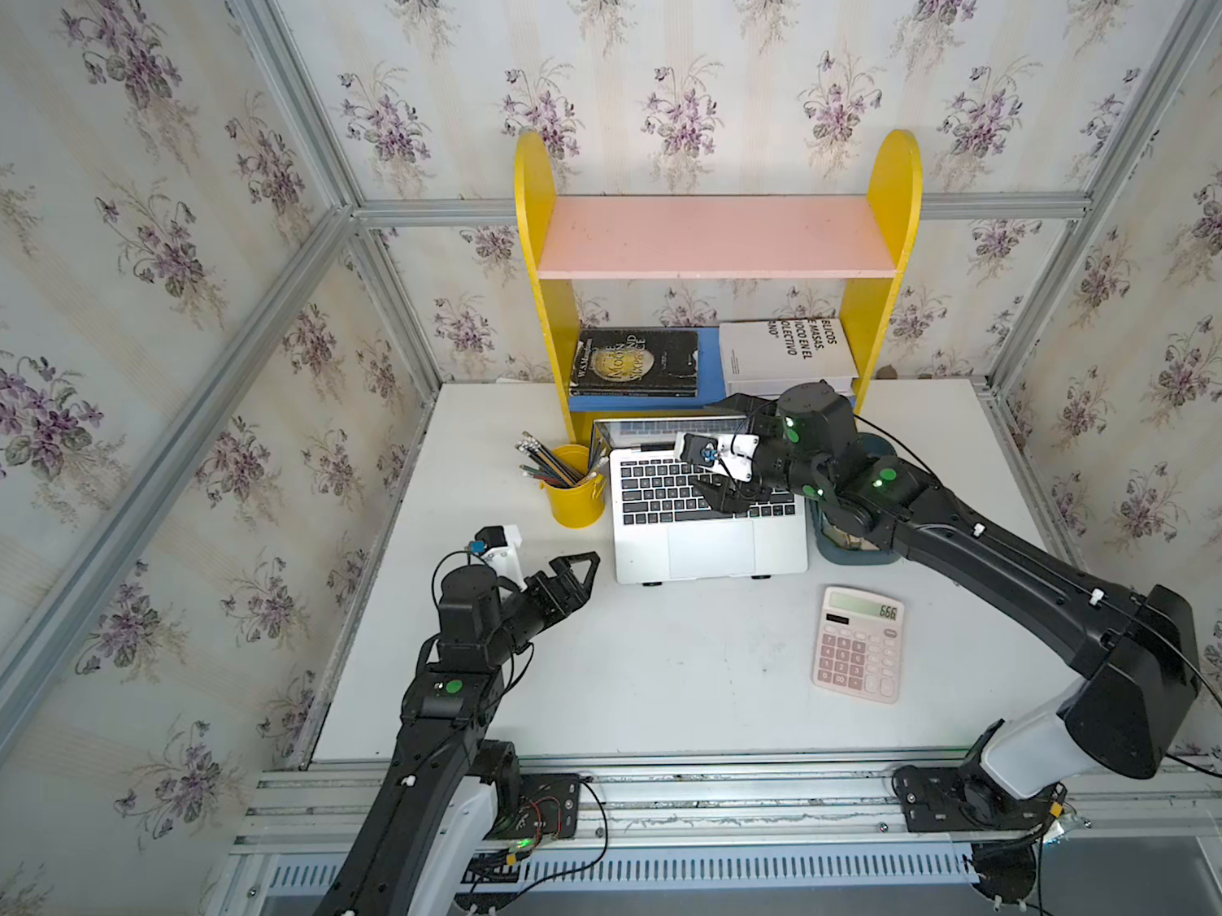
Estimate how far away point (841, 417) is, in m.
0.556
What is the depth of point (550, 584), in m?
0.712
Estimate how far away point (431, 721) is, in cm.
55.6
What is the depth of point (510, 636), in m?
0.672
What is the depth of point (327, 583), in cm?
92.0
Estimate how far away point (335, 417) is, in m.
0.944
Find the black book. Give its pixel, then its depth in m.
(663, 363), 1.036 m
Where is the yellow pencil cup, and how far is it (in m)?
(581, 505), 0.964 m
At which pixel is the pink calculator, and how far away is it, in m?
(857, 649), 0.859 m
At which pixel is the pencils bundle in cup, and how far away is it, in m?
(542, 465), 0.938 m
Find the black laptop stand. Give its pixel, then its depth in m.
(650, 583), 0.930 m
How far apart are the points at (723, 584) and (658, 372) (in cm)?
37.0
